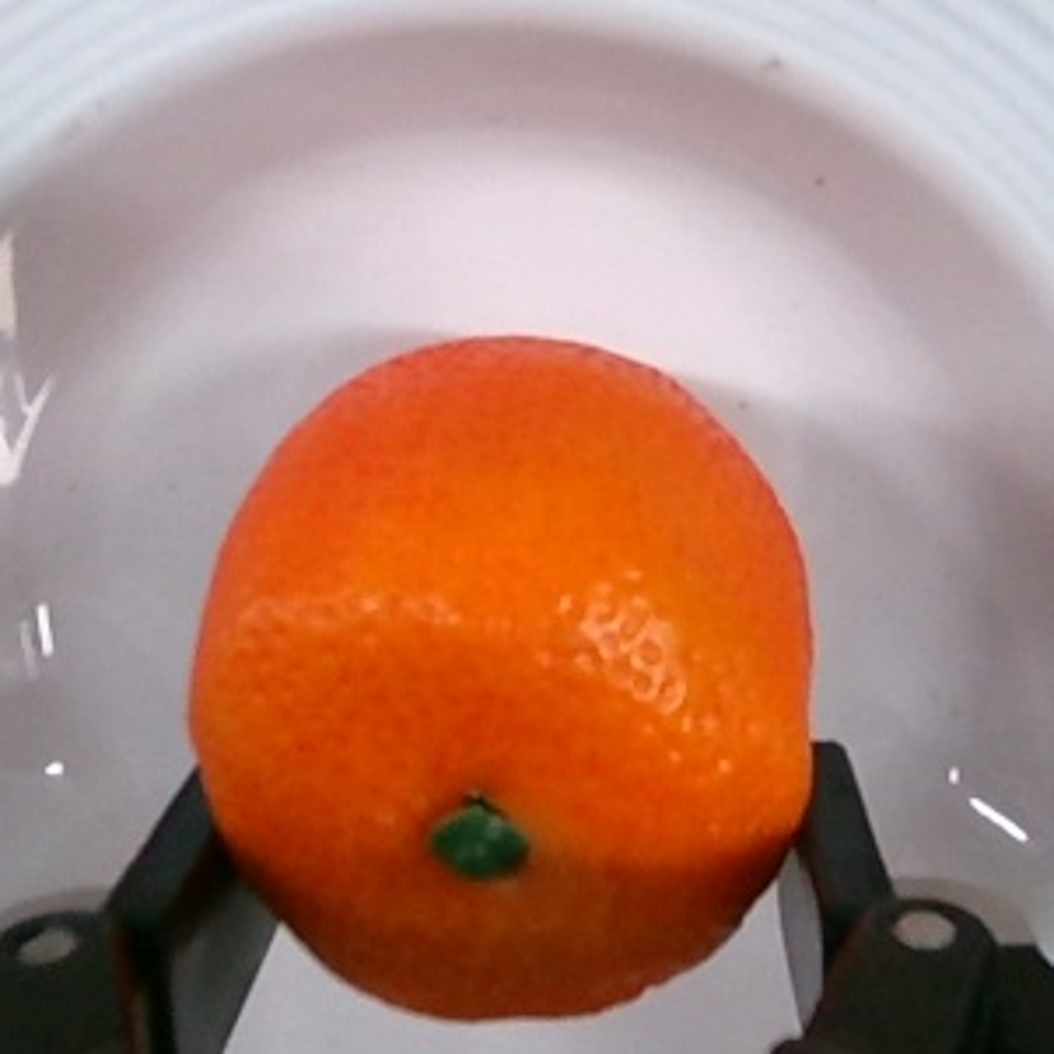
Input: What's the orange's width?
Output: 0.060m
Input: What is the distance between the camera and the orange?
Output: 0.120m
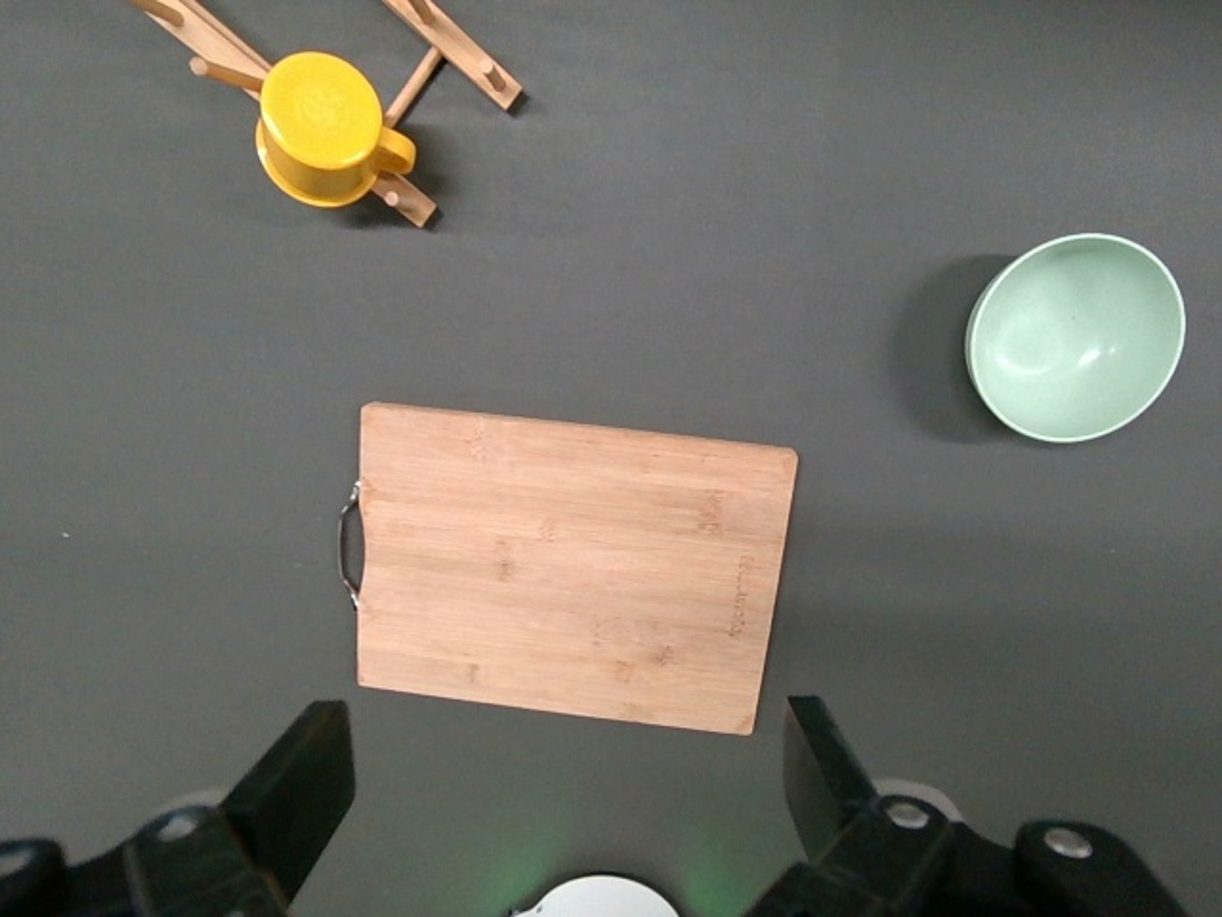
Input: What's the cutting board's width?
Output: 0.328m
Input: What is the distance between the camera and the cutting board?
Output: 0.579m
